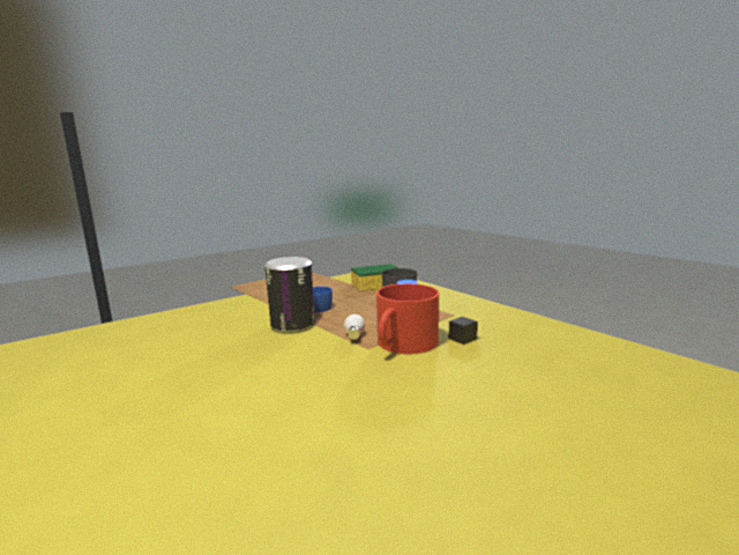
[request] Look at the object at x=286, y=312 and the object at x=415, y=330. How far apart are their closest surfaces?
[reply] 4.7 in
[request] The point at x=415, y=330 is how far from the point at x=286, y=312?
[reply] 8.3 in
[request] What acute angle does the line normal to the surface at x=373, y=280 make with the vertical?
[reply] 89°
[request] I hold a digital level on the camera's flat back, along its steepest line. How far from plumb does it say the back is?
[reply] 15°
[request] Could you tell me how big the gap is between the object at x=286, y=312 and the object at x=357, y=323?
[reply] 2.5 in
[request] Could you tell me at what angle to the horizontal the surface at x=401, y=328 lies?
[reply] 90°
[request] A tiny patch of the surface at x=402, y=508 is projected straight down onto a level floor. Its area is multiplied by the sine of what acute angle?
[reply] 90°
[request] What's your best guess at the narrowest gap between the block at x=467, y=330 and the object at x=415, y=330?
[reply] 0.6 in
